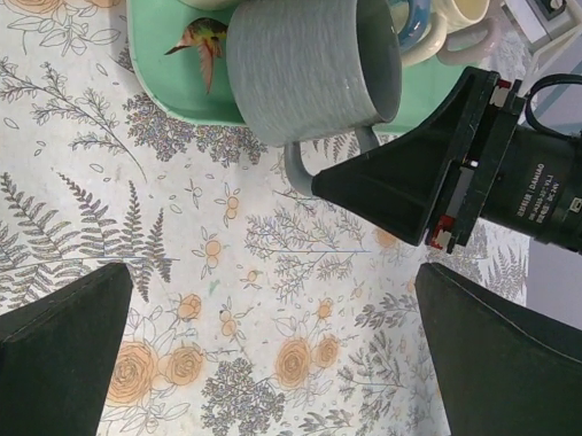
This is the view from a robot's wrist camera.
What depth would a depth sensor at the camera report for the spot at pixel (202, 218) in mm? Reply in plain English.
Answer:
Around 346 mm.
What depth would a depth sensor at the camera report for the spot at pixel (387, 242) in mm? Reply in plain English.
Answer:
Around 500 mm.
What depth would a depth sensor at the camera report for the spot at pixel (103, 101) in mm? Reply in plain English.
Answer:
Around 294 mm.
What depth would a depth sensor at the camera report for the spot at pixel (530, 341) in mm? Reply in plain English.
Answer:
Around 86 mm.
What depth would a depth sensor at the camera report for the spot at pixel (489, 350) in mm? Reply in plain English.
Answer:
Around 101 mm.
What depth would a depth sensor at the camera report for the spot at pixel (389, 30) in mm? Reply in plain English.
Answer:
Around 329 mm.
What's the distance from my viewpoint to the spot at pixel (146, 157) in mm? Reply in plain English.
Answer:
Depth: 315 mm.
